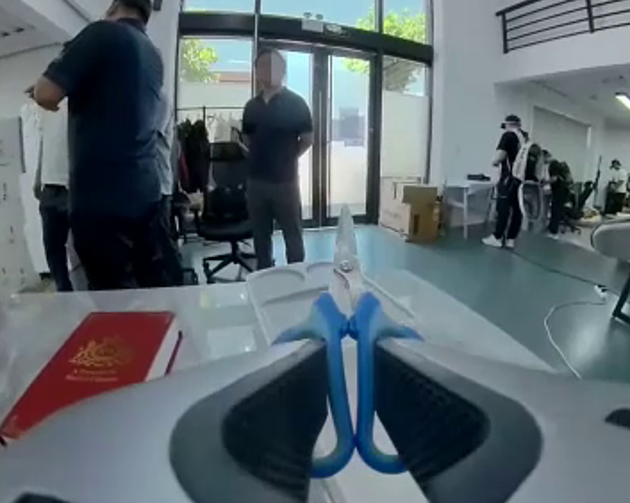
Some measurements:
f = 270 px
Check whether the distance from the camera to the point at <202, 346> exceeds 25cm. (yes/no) Yes.
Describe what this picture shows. A gripper holds a pair of blue-handled scissors over a white table, with several people standing in a bright room with large glass doors behind it.
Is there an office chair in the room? Yes, there is.
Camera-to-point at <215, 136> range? 251cm.
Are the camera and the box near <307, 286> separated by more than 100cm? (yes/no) No.
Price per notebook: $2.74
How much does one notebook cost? $2.74
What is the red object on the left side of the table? A red book or booklet
